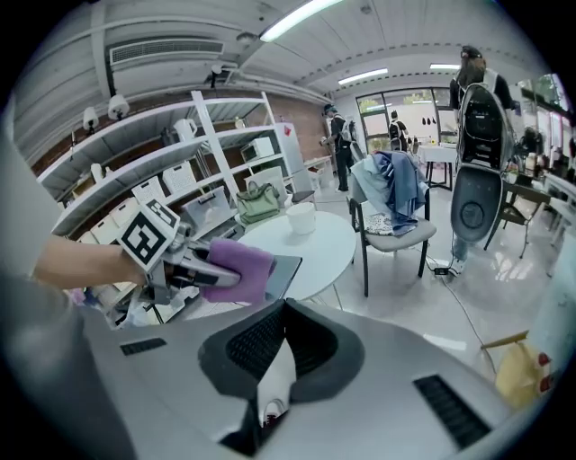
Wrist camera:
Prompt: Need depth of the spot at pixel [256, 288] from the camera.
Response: Close to 24 centimetres.

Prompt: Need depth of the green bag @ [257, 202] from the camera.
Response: Close to 142 centimetres.

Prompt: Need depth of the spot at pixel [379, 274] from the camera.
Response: Close to 91 centimetres.

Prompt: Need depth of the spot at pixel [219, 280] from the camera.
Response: Close to 20 centimetres.

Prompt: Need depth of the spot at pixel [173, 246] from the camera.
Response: Close to 16 centimetres.

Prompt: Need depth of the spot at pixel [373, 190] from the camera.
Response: Close to 83 centimetres.

